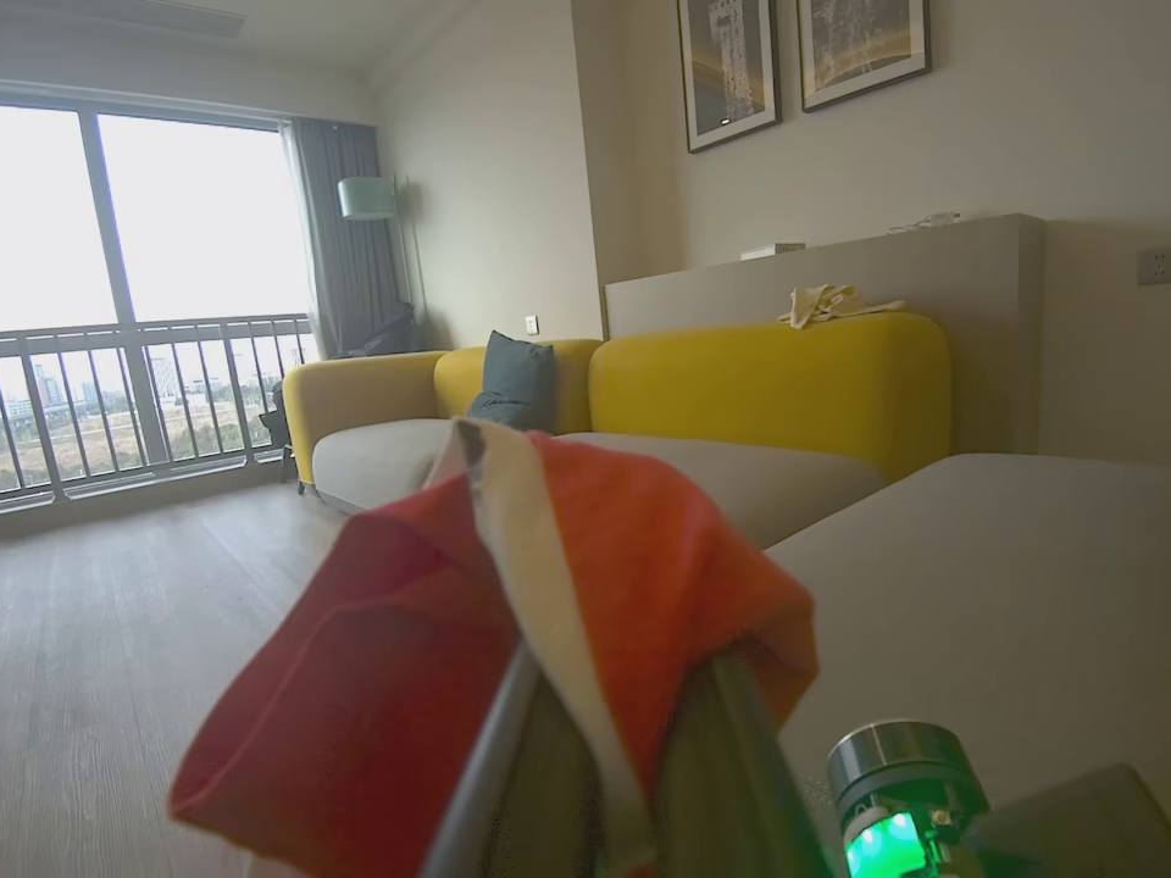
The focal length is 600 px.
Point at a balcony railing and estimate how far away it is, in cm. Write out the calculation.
Location: (32, 412)
Opposite edges: (87, 327), (98, 484)
Apparent size = sqrt((98 - 87)**2 + (484 - 327)**2) = 157 px
Actual size ~ 73.9 cm
Depth = focal length * actual size / apparent size = 600 * 73.9 / 157 = 282.4 cm
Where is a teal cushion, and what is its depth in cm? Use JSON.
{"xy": [515, 400], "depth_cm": 212.0}
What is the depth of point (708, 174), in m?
2.223
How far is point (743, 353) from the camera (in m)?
1.557
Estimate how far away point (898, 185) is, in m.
1.752
